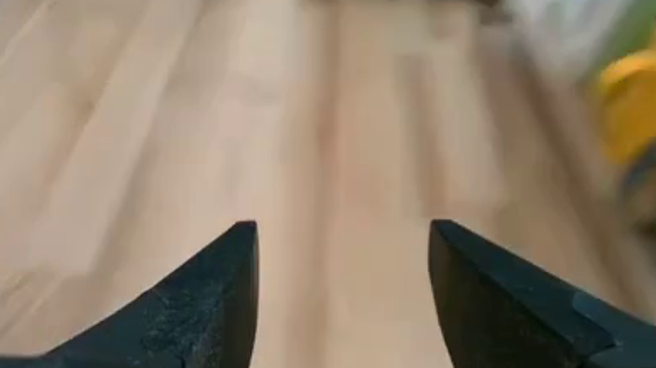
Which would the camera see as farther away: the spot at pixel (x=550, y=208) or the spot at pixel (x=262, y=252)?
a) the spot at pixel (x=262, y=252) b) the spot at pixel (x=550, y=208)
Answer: b
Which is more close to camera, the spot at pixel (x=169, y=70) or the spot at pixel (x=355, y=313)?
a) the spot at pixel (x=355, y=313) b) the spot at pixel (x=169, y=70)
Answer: a
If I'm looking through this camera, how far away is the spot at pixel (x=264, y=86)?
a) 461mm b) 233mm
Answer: a
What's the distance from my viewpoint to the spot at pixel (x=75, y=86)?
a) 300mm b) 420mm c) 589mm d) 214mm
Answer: b
